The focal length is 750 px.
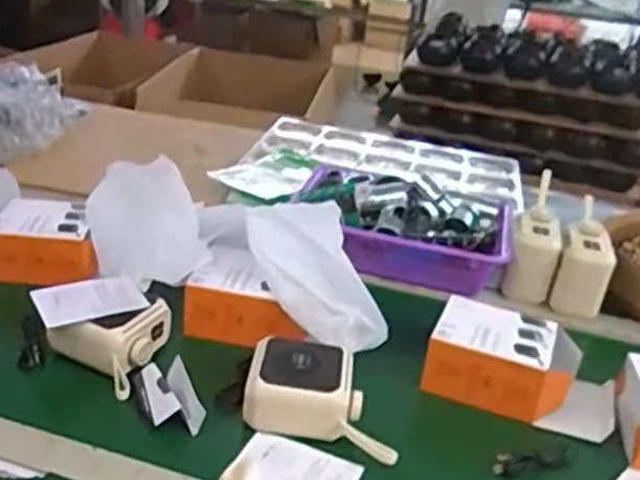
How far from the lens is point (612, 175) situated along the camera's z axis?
2.519m

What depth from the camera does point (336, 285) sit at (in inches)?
29.64

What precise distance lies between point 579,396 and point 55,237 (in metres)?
0.586

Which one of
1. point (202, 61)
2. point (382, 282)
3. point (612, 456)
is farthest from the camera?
point (202, 61)

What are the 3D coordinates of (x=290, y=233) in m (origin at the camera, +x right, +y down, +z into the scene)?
(-0.030, -0.007, 0.734)

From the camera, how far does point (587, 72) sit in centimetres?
241.9

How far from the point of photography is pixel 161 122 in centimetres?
136.3

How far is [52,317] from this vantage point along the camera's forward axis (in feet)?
2.277

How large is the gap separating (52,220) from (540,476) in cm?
58.6

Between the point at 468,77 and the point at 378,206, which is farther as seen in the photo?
the point at 468,77

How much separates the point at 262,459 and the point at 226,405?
0.271 ft

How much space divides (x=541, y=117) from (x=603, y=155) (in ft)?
0.793

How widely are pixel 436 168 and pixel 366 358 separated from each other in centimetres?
60.3

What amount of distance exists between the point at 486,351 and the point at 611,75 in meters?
1.924

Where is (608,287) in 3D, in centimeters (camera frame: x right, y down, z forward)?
(33.8, 5.6, 89.4)

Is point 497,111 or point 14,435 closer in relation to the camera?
point 14,435

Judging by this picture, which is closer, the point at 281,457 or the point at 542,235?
the point at 281,457

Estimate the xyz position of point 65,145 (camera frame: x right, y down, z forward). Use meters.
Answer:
(-0.422, -0.156, 1.222)

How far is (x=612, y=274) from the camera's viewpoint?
87.3 centimetres

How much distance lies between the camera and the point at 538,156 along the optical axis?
8.448ft

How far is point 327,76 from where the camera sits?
2116 mm

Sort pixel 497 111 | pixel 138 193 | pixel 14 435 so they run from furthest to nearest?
pixel 497 111 > pixel 138 193 > pixel 14 435

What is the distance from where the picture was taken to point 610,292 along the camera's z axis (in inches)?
35.27
